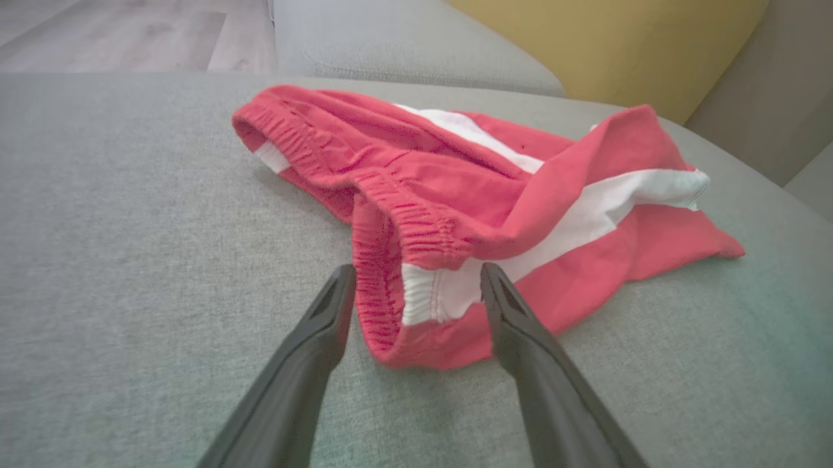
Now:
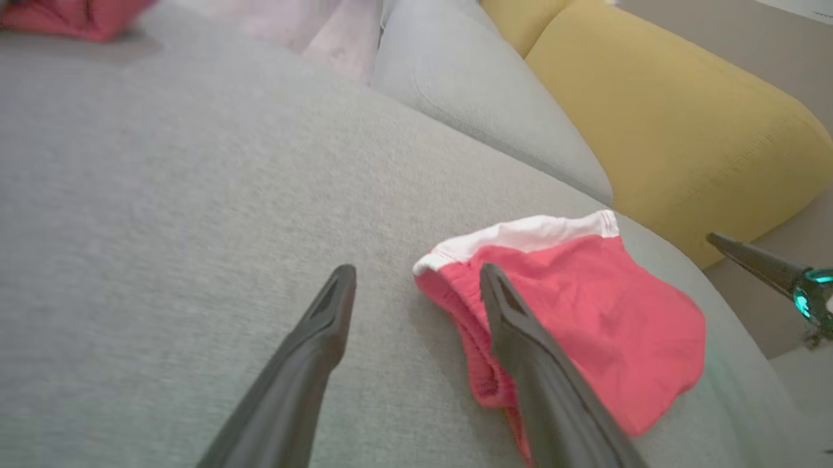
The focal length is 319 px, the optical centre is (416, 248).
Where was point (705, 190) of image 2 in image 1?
[653, 38]
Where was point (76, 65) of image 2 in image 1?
out of view
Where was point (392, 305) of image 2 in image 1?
[287, 299]
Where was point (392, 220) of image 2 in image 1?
[271, 198]
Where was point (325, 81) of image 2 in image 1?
[172, 82]
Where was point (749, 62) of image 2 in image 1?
out of view
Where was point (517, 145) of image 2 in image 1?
[439, 73]
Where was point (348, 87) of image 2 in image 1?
[203, 78]
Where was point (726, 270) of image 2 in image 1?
[707, 115]
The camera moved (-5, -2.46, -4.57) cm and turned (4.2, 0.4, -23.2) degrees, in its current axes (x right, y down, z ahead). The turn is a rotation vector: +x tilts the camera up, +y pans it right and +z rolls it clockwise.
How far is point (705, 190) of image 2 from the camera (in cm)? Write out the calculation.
Same point in image 1: (653, 38)
Lens distortion: too large to triangulate
Estimated depth ≈ 63.8 cm
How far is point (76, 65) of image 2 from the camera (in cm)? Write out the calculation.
Same point in image 1: out of view, so can't triangulate
Estimated depth ≈ 18.6 cm
